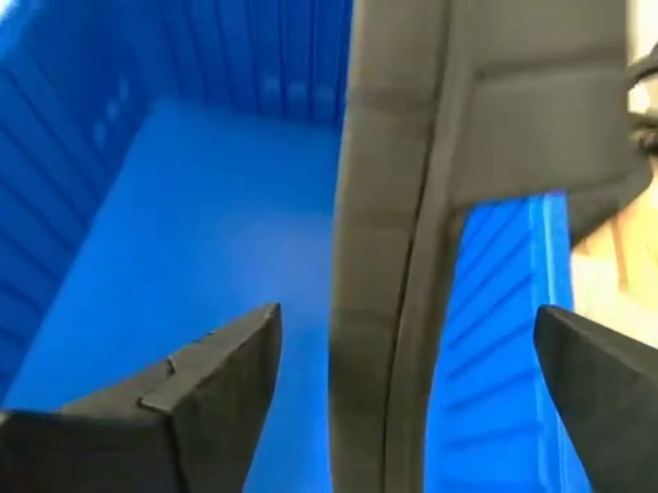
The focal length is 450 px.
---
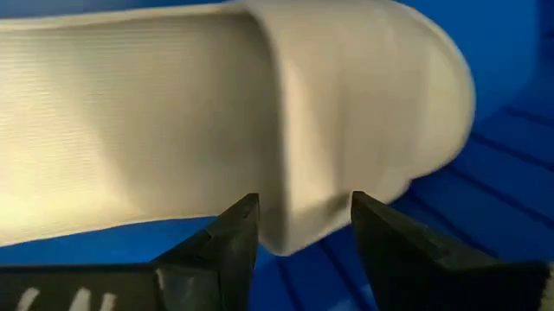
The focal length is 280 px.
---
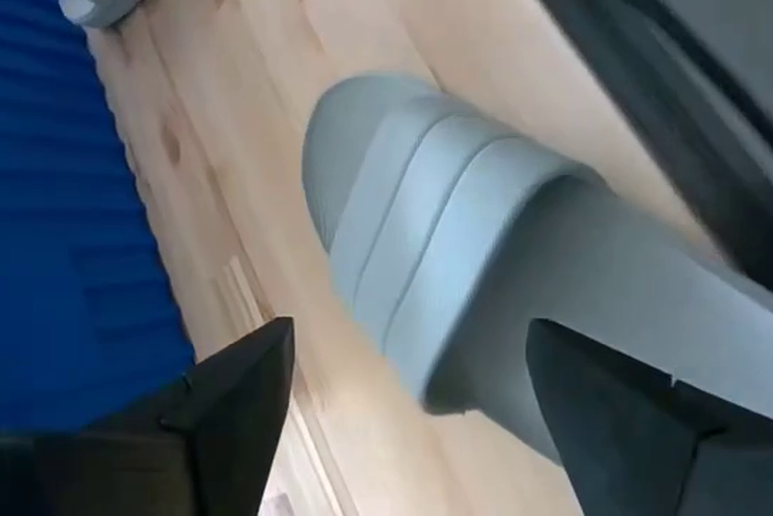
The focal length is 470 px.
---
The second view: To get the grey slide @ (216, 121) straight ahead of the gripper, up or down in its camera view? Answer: up
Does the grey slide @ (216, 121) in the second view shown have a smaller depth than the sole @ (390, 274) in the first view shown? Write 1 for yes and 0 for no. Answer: 0
